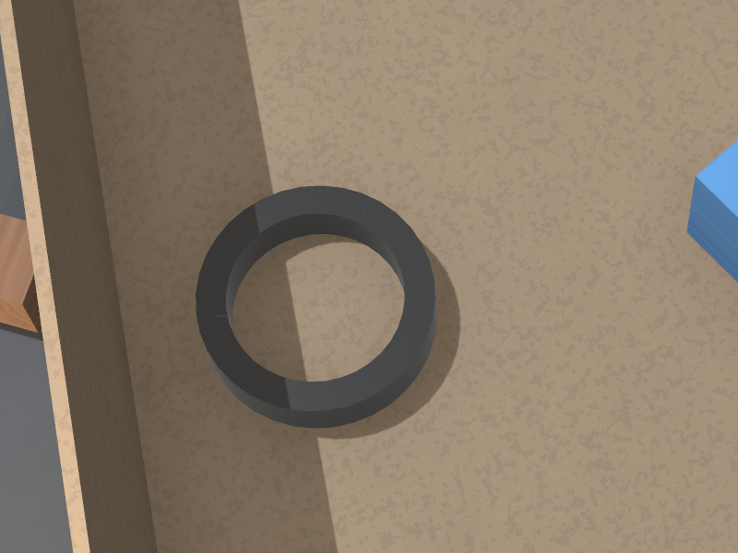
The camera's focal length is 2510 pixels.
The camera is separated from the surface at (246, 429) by 107.0 cm.
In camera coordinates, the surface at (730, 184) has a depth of 102.7 cm.
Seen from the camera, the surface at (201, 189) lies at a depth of 111.1 cm.
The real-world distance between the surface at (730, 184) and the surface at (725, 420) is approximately 10.3 cm.
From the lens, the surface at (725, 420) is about 105.8 cm away.
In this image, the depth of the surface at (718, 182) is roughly 102.7 cm.
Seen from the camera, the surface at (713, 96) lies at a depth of 111.1 cm.
